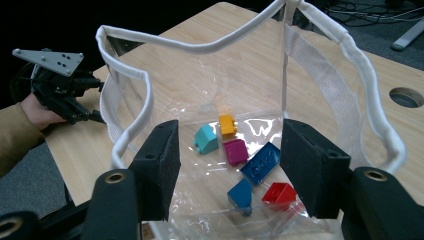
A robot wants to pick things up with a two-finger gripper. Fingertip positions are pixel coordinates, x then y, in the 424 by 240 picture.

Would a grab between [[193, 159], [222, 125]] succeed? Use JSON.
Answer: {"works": false, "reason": "blocked"}

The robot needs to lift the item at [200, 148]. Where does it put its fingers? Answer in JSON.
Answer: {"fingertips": [[198, 126], [218, 159]]}

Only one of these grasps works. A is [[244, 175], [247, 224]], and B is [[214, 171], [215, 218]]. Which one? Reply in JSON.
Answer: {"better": "A", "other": "misses"}

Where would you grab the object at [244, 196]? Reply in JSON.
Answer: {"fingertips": [[220, 199], [259, 201]]}

